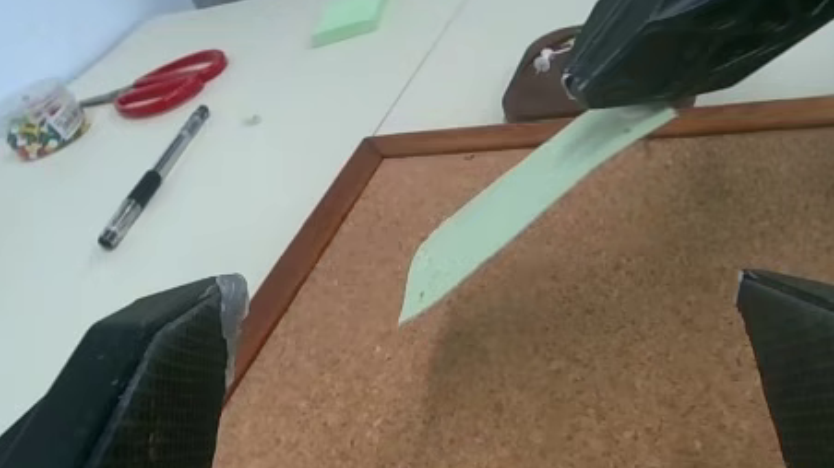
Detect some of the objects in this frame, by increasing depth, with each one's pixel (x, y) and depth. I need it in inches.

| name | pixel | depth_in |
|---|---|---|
| black pen | [148, 185] | 16.6 |
| red scissors | [170, 85] | 22.6 |

